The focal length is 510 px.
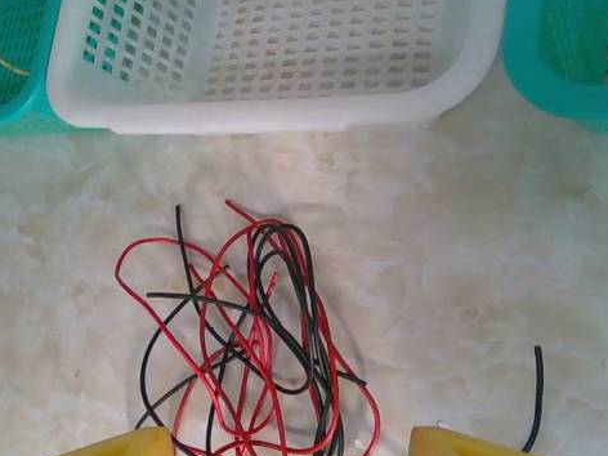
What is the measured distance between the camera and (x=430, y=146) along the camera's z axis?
1.069 ft

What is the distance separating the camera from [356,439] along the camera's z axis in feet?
0.983

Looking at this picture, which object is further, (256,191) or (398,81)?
(256,191)

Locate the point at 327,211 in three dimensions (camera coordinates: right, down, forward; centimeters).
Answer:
(1.6, -1.0, 34.1)

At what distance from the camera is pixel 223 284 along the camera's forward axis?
0.357 metres

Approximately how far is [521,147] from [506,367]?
0.422 ft

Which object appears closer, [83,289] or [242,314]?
[242,314]

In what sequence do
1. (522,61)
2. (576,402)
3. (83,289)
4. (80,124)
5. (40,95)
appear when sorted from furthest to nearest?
(83,289) → (40,95) → (80,124) → (576,402) → (522,61)

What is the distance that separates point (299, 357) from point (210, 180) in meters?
0.155

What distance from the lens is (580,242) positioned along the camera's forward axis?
282 millimetres

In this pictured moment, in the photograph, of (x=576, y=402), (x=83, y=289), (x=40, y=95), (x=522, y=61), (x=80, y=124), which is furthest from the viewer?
(x=83, y=289)

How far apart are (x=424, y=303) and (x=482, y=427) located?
7.6 centimetres

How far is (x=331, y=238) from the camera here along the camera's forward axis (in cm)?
33.6

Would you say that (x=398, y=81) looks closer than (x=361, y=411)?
No

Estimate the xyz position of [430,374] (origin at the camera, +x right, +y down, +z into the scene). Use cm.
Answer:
(7.4, 8.6, 29.3)

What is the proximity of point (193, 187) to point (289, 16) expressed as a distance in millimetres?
144

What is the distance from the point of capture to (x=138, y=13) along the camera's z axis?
36.2cm

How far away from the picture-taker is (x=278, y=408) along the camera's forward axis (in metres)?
0.304

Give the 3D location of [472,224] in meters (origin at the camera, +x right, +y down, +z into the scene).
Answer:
(0.100, -0.002, 0.305)

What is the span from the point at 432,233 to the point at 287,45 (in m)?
0.174

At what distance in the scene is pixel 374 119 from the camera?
9.08 inches

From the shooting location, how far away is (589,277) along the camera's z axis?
276mm

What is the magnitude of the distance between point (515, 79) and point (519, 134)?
0.352 ft
